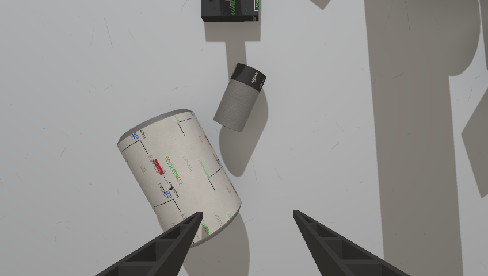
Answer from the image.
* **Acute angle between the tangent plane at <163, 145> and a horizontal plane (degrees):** 20
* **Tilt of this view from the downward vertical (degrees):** 7
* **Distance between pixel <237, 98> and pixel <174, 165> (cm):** 8
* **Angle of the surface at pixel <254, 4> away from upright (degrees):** 90
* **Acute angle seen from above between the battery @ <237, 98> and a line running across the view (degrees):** 66
